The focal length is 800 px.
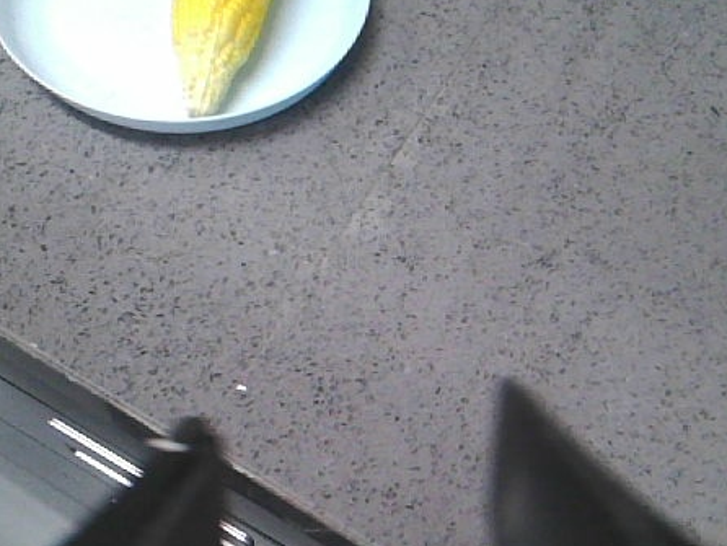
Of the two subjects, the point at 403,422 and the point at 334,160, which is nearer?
the point at 403,422

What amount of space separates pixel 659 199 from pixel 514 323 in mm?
101

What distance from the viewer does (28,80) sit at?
1.233 ft

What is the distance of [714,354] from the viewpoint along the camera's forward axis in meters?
0.343

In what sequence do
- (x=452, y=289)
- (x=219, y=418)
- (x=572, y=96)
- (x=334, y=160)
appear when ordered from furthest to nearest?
(x=572, y=96) > (x=334, y=160) > (x=452, y=289) > (x=219, y=418)

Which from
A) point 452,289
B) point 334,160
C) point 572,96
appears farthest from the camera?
point 572,96

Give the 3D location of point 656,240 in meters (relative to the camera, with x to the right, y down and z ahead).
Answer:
(0.133, -0.015, 0.368)

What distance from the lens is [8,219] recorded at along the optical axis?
0.339 meters

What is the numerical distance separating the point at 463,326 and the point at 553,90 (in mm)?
144

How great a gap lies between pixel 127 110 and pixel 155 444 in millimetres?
154

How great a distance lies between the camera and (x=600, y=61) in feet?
1.372

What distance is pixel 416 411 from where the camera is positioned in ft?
1.041

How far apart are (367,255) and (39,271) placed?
5.38 inches

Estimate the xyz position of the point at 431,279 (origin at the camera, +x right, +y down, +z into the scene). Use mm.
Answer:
(29, 3, 346)

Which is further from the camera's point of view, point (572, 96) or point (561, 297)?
point (572, 96)

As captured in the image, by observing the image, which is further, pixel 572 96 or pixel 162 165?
pixel 572 96

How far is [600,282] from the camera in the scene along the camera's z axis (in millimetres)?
354

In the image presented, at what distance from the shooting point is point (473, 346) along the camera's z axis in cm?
33.3

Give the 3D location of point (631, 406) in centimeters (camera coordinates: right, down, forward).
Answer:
(10.8, 5.4, 32.8)

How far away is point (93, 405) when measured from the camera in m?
0.327

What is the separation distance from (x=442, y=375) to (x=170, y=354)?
4.29 inches

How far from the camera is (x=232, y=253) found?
34.3 centimetres

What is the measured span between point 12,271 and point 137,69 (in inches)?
4.60
